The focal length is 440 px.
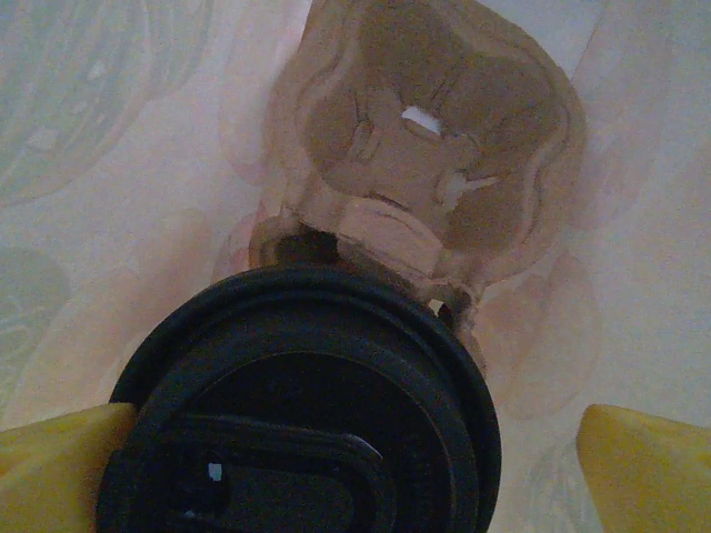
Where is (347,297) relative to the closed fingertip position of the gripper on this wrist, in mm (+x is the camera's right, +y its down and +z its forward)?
(-3, -28, 2)

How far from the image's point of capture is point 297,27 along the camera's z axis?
0.187 m

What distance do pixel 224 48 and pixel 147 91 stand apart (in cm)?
4.1

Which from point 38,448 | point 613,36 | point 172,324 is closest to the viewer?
point 38,448

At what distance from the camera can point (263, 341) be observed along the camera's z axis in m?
0.082

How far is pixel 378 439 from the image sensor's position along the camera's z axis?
0.087m

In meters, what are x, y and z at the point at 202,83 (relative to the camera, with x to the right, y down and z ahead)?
(-0.071, -0.081, 0.195)

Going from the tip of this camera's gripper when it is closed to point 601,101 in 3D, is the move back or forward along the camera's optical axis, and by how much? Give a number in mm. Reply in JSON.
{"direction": "forward", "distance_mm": 104}

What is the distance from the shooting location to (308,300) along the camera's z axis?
0.095 m

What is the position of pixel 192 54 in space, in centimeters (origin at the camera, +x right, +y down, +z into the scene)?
(-7.4, -9.2, 19.1)

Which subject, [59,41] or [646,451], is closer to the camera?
[646,451]

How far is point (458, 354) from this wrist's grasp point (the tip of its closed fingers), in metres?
0.027

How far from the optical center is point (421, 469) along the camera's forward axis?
8.7 centimetres

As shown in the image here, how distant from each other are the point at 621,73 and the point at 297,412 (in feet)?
0.669

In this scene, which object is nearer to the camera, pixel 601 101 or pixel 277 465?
pixel 277 465

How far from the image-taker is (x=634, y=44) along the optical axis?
18.9 cm

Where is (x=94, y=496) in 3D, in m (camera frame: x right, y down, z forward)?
(-0.048, 0.043, 0.078)

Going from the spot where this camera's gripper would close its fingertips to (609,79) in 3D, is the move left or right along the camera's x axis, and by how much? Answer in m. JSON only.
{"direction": "right", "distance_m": 0.112}

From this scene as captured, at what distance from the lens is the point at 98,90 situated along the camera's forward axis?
0.196 metres

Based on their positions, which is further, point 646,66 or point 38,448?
point 646,66

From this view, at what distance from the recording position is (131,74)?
0.194 metres

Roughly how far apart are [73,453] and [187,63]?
17.3cm

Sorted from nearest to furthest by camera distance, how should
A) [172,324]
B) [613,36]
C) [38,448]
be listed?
[38,448]
[172,324]
[613,36]

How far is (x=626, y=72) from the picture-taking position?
0.633ft

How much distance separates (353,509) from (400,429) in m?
0.017

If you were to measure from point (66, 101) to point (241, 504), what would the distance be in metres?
0.200
